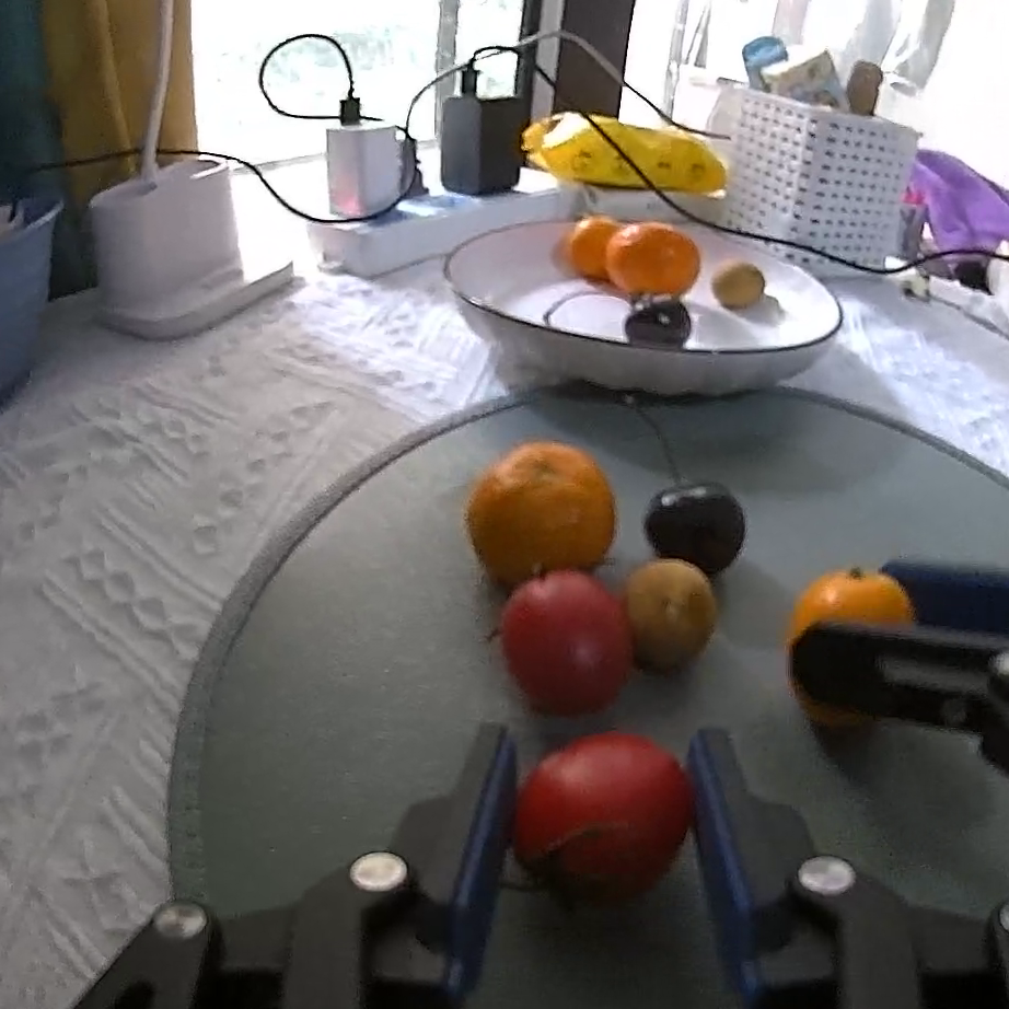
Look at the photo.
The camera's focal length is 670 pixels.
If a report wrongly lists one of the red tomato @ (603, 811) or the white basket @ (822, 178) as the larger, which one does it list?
the red tomato
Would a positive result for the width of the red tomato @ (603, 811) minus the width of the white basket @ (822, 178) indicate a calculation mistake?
yes
